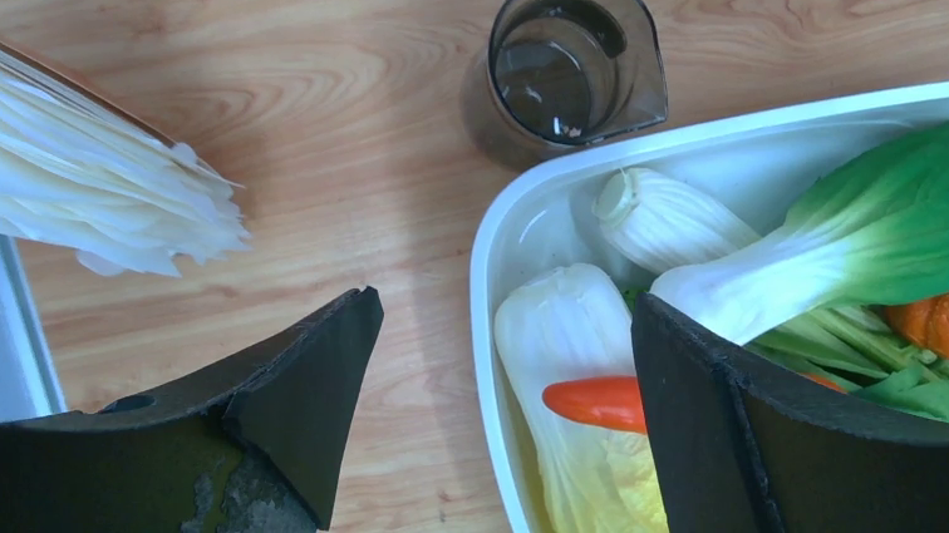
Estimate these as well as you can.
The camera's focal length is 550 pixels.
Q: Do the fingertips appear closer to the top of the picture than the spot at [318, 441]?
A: Yes
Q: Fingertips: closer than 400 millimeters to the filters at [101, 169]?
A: Yes
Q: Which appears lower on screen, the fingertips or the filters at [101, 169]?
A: The fingertips
